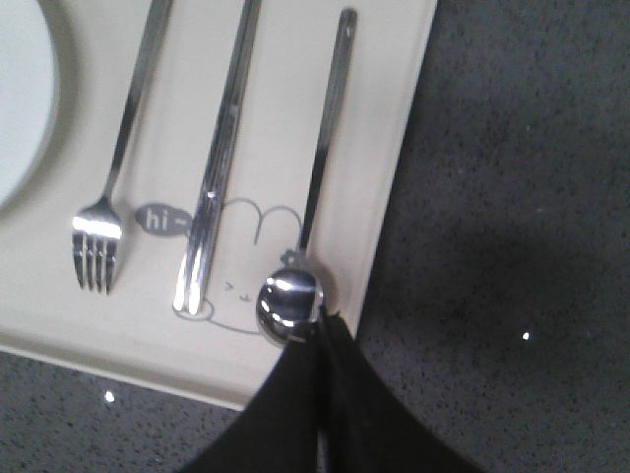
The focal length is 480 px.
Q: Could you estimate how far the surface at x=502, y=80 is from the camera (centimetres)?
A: 25.6
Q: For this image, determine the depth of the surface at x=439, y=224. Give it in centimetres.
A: 25.6
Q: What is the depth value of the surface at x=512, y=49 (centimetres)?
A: 25.6
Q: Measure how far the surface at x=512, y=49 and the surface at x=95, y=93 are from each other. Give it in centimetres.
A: 22.3
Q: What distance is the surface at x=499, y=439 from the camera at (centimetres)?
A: 25.3
